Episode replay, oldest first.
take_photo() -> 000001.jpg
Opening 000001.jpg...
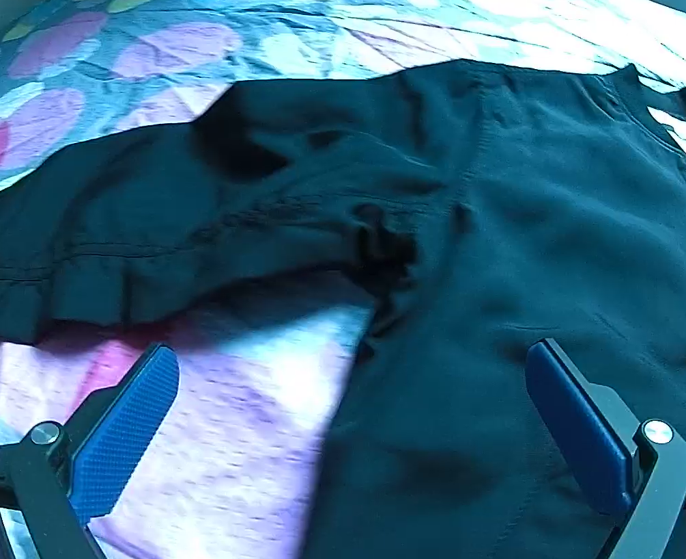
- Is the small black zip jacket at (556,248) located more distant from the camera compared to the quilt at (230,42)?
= no
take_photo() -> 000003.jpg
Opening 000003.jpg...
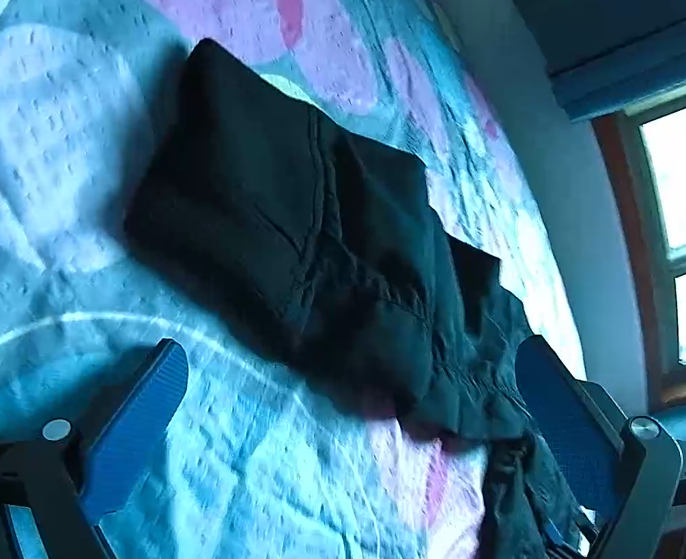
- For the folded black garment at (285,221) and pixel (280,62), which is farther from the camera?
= pixel (280,62)
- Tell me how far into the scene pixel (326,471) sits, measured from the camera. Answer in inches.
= 5.8
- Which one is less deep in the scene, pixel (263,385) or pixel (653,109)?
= pixel (263,385)
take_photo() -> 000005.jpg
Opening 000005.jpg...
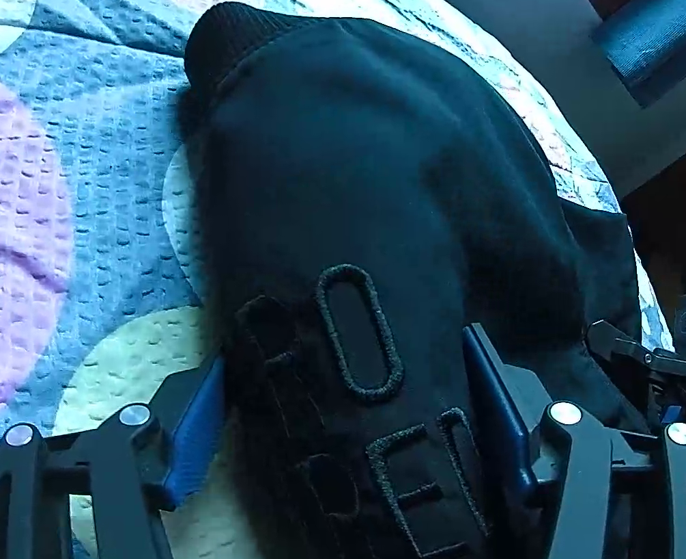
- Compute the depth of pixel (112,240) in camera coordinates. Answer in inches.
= 4.9
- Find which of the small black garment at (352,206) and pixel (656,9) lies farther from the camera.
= pixel (656,9)
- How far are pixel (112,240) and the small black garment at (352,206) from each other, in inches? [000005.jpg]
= 3.2
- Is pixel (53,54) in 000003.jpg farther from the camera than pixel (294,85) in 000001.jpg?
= no
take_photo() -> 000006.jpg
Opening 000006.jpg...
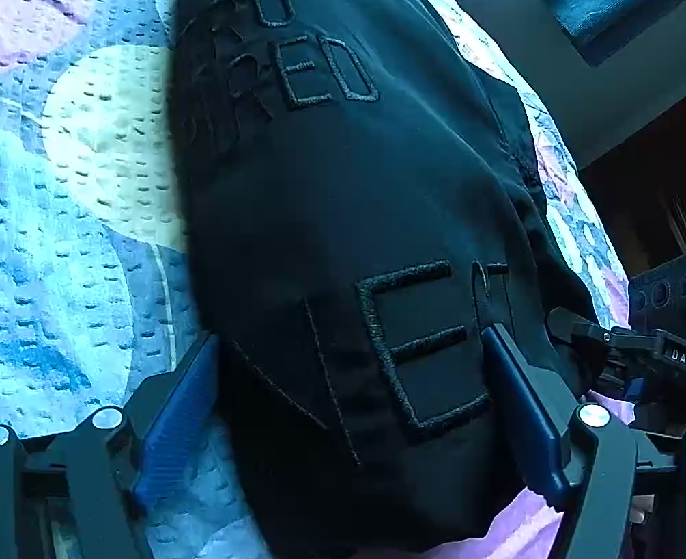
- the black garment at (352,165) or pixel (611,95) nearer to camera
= black garment at (352,165)
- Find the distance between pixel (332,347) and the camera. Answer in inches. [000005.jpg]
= 3.6
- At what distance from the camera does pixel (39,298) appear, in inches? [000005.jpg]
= 4.0
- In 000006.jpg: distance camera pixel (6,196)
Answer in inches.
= 3.6
